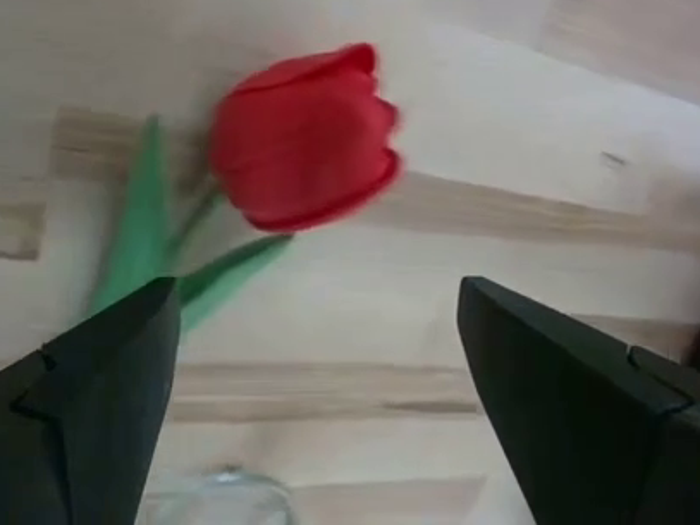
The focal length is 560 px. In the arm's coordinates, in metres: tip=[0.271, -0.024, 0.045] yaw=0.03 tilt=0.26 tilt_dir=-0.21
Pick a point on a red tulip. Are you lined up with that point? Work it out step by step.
Red tulip: at (307, 138)
Going straight down, the gripper lands at: (293, 239)
Gap right in the image ≈ 0.003 m
Gap up in the image ≈ 0.025 m
Image right, in the arm's axes = (cos(yaw), sin(yaw)) = (cos(0.03), sin(0.03)) = (1.000, 0.030)
Image up, in the arm's axes = (-sin(yaw), cos(yaw)) = (-0.030, 1.000)
Move = gap right × image right + gap up × image up = 0.003 × (1.000, 0.030) + 0.025 × (-0.030, 1.000) = (0.002, 0.025) m
New position = tip + move = (0.271, -0.024) + (0.002, 0.025) = (0.273, 0.001) m
Length of the move = √(0.002² + 0.025²) = 0.025 m
Lined up (within 0.02 m)? 0.025 ≥ 0.02, so no
